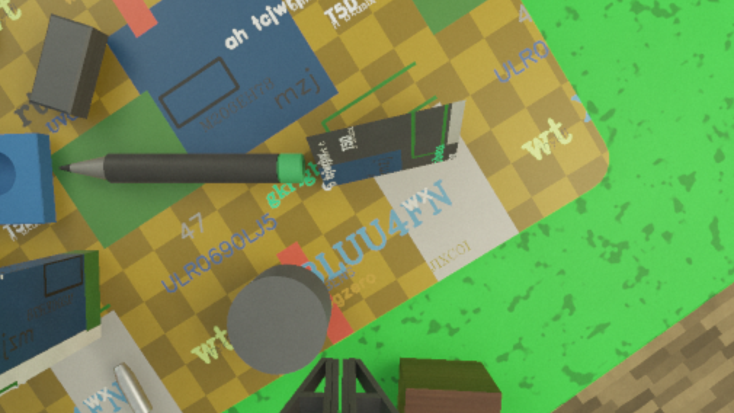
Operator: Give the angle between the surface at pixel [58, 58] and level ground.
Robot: Around 0 degrees.
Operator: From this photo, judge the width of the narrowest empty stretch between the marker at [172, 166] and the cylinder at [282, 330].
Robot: Around 4.1 cm.
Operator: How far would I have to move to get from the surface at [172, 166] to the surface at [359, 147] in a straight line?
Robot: Around 9.1 cm.
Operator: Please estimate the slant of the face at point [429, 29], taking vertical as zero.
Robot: Around 90 degrees.
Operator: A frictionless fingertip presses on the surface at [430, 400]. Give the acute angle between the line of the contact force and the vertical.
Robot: Around 0 degrees.
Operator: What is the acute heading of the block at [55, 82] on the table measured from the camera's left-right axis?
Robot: Around 72 degrees.
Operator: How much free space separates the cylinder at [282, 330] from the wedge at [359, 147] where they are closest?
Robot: Around 4.1 cm.
